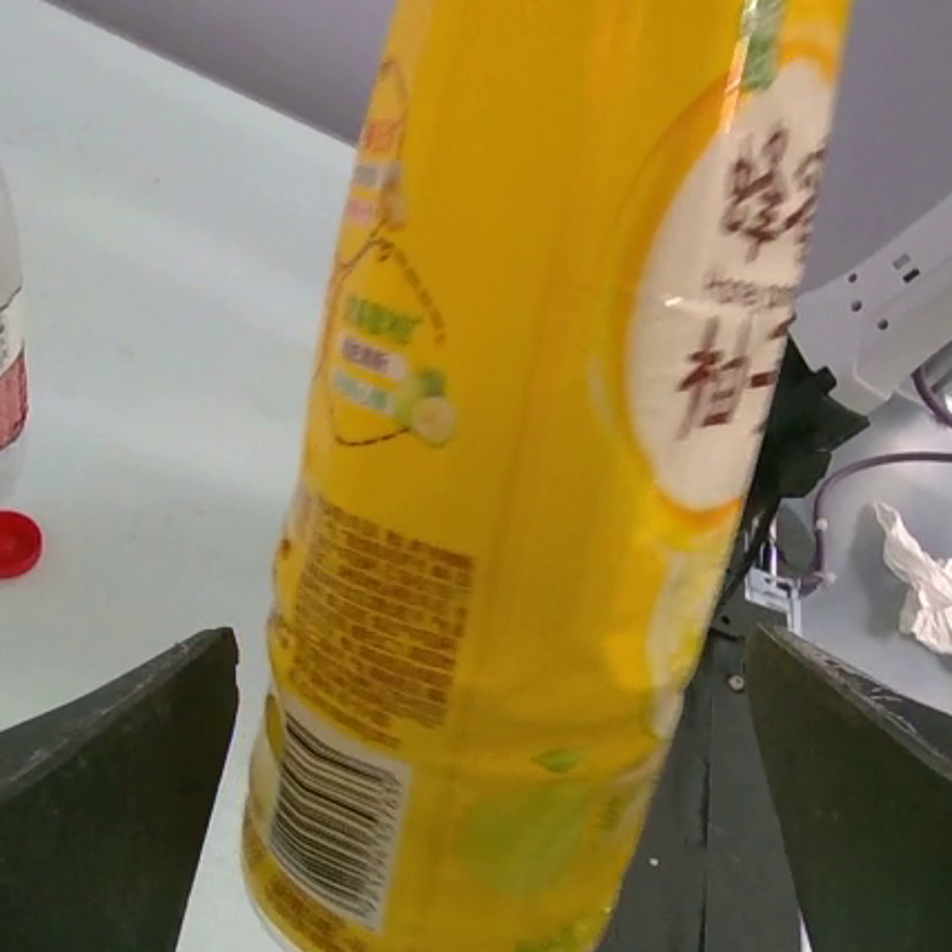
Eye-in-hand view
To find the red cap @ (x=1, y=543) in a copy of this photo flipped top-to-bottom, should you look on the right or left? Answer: Left.
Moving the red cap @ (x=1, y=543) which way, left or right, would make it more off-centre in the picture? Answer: Left.
